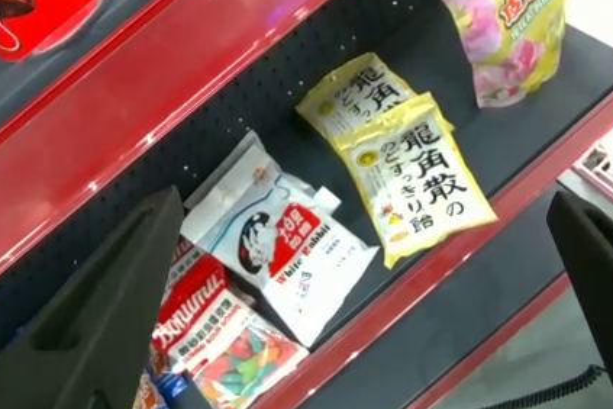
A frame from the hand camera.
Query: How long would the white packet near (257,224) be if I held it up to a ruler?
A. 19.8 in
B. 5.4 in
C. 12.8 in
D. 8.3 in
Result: D
